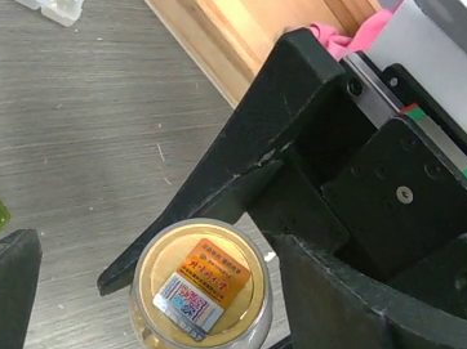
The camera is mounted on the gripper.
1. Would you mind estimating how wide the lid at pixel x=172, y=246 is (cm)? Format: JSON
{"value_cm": 3.9}
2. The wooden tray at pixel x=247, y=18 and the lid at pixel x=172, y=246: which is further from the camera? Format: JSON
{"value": "wooden tray"}
